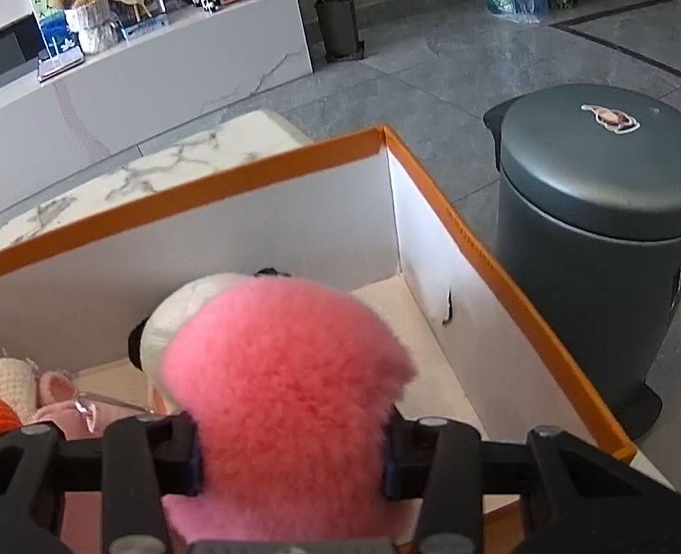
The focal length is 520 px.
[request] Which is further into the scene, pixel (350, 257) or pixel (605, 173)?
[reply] It's pixel (605, 173).
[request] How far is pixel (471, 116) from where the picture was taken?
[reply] Approximately 1302 millimetres.
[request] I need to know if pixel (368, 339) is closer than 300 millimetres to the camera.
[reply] Yep
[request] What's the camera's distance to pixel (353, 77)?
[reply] Its depth is about 1566 millimetres.
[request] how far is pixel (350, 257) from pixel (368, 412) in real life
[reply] I get 216 millimetres.
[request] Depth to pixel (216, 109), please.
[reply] The depth is 1528 millimetres.
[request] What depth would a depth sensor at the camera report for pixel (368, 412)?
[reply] Around 110 millimetres.
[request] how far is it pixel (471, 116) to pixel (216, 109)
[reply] The distance is about 759 millimetres.
